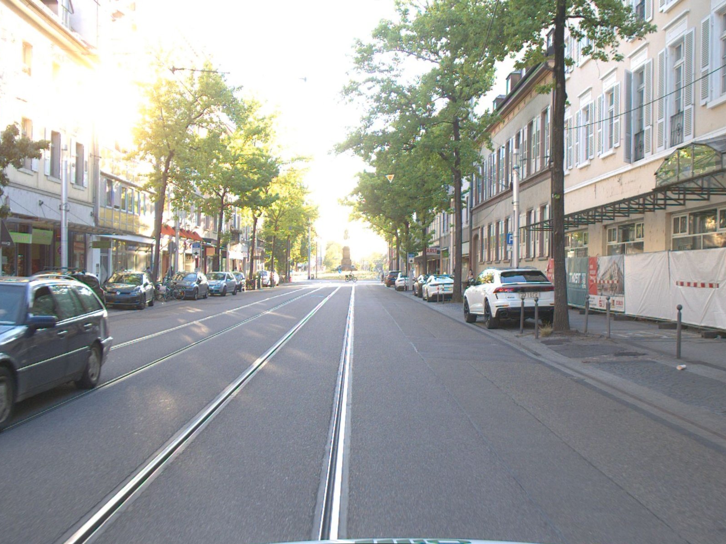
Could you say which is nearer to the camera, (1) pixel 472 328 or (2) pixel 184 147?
(1) pixel 472 328

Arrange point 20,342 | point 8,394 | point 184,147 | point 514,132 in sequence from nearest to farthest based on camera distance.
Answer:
1. point 8,394
2. point 20,342
3. point 184,147
4. point 514,132

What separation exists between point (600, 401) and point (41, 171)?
95.5ft

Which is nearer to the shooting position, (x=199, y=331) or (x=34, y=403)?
(x=34, y=403)

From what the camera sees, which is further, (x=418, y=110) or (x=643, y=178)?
(x=418, y=110)

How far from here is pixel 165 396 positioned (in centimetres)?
886

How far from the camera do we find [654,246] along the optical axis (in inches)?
888

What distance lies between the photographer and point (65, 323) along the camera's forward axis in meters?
8.27

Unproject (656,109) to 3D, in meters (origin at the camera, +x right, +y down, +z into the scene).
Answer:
(9.04, -4.78, 22.38)

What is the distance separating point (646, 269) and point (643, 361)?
910 centimetres

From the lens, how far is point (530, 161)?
39438 millimetres

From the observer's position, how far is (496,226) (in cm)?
4813

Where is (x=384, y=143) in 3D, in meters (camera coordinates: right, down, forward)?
(1.03, -5.93, 35.53)

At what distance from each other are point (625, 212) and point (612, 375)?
14.2 meters

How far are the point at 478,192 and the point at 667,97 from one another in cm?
3333

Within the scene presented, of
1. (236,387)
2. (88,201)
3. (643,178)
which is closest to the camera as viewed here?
(236,387)

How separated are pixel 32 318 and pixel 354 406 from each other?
3.66 metres

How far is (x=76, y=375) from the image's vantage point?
29.5 ft

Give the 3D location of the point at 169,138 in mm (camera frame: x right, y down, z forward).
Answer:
(-9240, -6080, 35118)

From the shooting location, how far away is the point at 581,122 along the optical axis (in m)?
30.1

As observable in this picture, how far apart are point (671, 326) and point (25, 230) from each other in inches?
1130

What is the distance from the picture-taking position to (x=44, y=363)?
7.77 m

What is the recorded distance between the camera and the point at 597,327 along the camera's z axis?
1993cm
